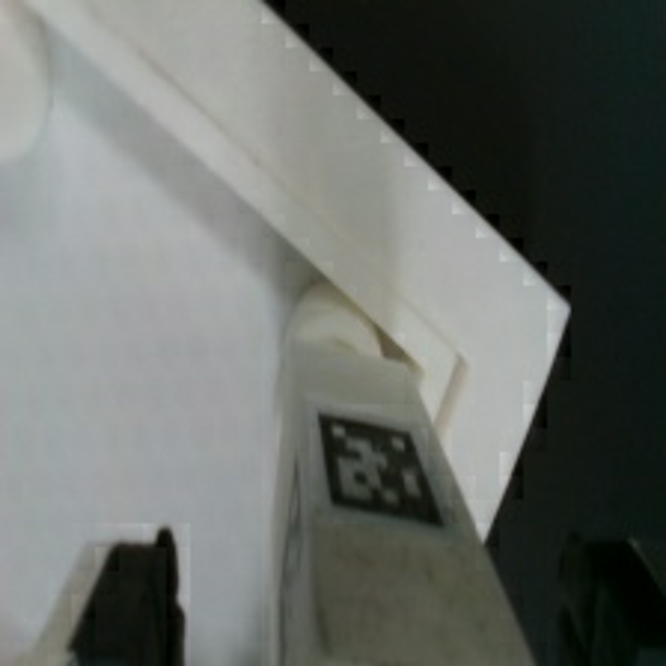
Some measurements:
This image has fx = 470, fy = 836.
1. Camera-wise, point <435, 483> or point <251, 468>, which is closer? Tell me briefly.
Point <435, 483>, I think.
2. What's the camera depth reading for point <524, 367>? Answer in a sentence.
Point <524, 367> sits about 12.6 centimetres away.
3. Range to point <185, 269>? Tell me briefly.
14.7 centimetres or so.
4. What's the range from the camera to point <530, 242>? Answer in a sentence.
I'd estimate 14.9 centimetres.
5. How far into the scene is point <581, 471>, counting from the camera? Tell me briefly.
About 16.0 centimetres from the camera.
